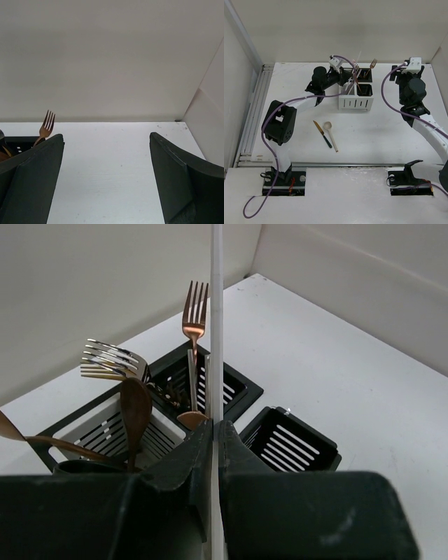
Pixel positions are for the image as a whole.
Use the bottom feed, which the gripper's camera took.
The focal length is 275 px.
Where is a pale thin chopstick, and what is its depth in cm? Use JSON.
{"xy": [216, 329], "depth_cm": 14.0}
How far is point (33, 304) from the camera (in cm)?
33.1
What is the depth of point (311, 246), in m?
0.61
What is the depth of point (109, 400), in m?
0.24
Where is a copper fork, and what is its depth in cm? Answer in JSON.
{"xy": [194, 322], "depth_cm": 30.3}
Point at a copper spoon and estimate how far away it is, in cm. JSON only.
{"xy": [135, 409], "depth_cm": 23.9}
